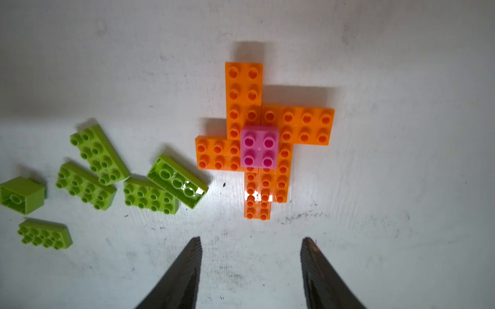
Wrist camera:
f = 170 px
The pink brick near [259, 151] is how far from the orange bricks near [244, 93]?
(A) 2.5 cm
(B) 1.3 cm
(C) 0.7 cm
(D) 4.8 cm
D
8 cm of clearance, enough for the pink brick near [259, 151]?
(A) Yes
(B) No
A
